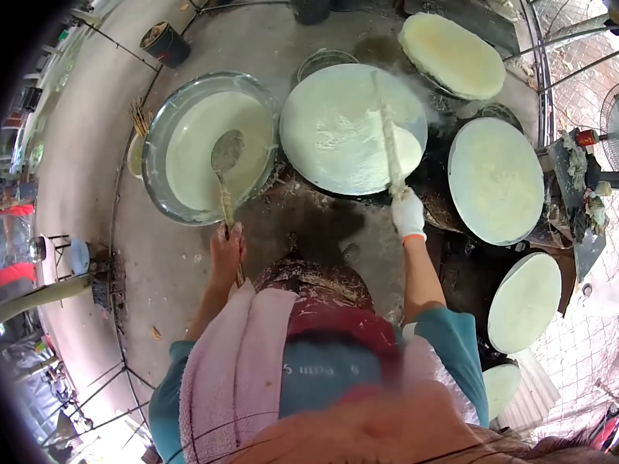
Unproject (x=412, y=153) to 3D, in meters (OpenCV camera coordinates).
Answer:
(0.254, -0.203, 0.538)

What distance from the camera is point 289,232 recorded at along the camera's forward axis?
4.503ft

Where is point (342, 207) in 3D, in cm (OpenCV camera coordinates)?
(18.6, -14.0, 135.1)

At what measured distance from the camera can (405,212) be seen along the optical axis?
481 mm

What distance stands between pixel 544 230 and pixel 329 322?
0.966 meters

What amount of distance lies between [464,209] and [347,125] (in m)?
0.385

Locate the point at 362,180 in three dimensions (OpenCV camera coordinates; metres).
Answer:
(0.130, -0.130, 0.578)

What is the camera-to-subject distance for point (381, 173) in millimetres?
566

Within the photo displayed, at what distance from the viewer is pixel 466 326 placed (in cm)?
33.1

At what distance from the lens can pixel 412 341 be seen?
0.836 feet

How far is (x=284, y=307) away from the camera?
0.325 meters

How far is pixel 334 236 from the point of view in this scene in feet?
4.577

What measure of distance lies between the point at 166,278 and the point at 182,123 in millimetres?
1221

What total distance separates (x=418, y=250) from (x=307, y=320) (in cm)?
28.9

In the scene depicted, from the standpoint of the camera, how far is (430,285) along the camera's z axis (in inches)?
16.86

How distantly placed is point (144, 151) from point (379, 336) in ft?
3.113

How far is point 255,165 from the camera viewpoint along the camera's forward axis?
29.79 inches

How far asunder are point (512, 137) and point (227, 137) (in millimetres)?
765
